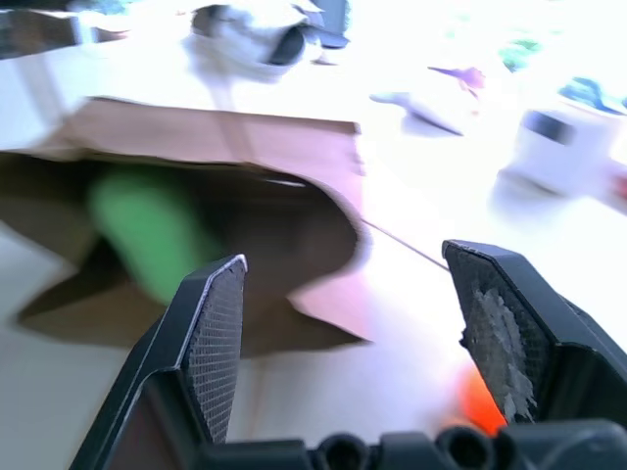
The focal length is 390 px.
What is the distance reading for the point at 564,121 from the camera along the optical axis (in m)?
0.357

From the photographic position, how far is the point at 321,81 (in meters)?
0.591

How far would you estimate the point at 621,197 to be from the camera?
0.376 meters

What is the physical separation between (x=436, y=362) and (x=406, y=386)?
1.04 inches

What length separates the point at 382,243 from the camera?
304mm

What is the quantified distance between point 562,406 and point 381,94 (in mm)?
512

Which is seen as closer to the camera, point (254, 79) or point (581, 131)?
point (581, 131)

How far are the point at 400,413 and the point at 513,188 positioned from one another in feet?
0.948

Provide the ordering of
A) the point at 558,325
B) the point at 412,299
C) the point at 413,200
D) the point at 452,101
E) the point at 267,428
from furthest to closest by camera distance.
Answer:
the point at 452,101 > the point at 413,200 > the point at 412,299 > the point at 267,428 > the point at 558,325

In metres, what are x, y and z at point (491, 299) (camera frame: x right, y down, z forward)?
(0.036, 0.012, 0.075)

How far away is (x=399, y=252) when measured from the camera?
0.298 m

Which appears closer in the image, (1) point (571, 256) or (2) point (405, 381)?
(2) point (405, 381)

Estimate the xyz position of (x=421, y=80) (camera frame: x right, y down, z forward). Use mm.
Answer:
(147, -200, 497)

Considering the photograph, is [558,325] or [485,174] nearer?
[558,325]

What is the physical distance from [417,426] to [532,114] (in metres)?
0.307

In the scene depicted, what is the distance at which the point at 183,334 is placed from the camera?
65mm

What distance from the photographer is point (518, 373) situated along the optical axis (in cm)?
6.7

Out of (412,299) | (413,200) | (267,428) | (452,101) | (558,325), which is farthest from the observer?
(452,101)

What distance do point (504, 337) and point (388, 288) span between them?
0.198 meters

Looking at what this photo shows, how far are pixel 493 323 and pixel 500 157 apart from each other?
0.389m

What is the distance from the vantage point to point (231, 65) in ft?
1.964

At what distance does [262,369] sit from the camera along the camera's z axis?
211 millimetres

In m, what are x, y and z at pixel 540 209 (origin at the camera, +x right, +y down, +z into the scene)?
(0.224, -0.026, 0.371)
